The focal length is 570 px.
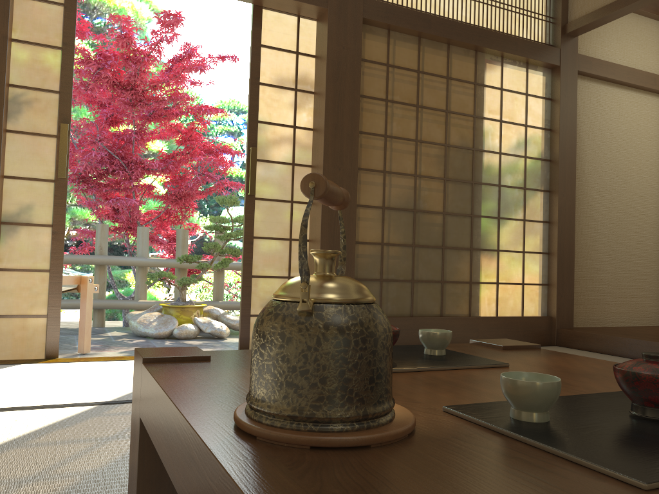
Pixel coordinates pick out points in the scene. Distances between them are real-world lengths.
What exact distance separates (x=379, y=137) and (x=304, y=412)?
11.4 ft

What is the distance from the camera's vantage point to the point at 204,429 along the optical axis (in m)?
0.65

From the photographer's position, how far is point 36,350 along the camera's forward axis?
3.12m

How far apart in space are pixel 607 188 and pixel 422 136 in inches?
74.1

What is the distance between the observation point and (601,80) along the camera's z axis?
4852 mm

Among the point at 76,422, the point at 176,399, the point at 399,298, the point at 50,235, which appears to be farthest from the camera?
the point at 399,298

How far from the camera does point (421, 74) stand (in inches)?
161

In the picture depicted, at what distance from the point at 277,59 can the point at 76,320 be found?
21.8ft

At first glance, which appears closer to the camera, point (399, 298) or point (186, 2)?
point (399, 298)

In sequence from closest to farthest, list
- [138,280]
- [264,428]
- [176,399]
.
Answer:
[264,428]
[176,399]
[138,280]

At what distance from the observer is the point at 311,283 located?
2.15ft

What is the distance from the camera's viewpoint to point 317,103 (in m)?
3.78

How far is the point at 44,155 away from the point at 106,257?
2.58 m

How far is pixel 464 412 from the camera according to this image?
74cm

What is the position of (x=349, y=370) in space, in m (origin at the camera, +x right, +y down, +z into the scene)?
(0.02, 0.13, 0.62)

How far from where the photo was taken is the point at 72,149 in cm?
678

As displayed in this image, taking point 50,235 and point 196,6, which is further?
point 196,6

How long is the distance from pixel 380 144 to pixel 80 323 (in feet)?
7.91

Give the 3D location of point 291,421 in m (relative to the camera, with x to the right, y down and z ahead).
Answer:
(-0.04, 0.19, 0.61)

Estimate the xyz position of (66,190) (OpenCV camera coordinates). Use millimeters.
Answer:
(-1470, -319, 3192)

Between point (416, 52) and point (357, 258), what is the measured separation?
1553 mm

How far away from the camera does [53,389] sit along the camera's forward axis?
2337mm

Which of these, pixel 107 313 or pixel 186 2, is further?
pixel 186 2
